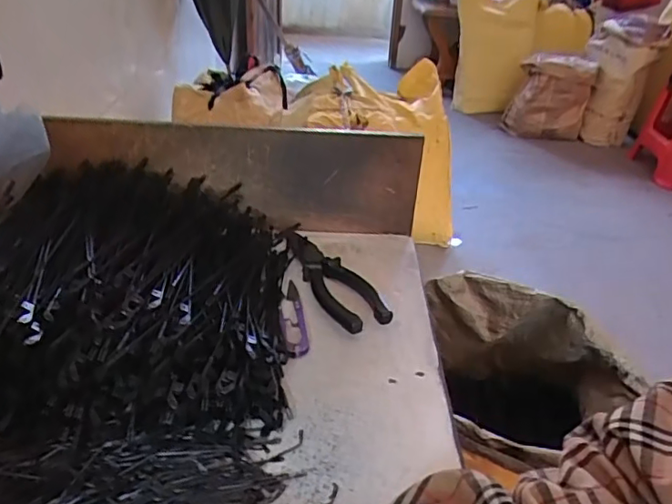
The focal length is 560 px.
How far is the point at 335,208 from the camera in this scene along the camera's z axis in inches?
24.32

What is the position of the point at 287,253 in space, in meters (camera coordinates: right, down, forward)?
(-0.049, 0.001, 0.563)

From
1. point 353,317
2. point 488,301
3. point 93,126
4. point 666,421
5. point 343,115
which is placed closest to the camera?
point 666,421

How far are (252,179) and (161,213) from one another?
0.116 meters

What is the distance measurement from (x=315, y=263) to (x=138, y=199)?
0.570 ft

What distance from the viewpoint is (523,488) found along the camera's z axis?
270 mm

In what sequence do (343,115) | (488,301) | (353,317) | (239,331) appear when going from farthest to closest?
(343,115)
(488,301)
(353,317)
(239,331)

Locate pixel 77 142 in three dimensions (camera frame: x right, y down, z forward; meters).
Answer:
(-0.266, -0.113, 0.579)

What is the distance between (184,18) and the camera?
2.237 metres

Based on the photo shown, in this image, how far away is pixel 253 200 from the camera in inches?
24.04

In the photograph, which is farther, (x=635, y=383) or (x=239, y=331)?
(x=635, y=383)

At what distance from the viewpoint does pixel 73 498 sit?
1.059 feet

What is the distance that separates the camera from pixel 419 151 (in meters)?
0.583

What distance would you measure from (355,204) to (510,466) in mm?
327

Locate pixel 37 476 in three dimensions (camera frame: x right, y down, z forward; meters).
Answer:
(-0.174, 0.131, 0.328)

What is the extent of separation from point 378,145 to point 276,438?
1.065 feet

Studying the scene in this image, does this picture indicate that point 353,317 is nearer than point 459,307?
Yes

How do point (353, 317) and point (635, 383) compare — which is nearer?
point (353, 317)

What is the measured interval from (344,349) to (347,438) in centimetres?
9.0

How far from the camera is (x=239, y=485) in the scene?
0.342 metres

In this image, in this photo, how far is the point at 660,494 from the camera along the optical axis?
25.3 cm

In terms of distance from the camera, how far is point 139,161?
590 millimetres

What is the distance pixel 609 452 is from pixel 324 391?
0.197 metres
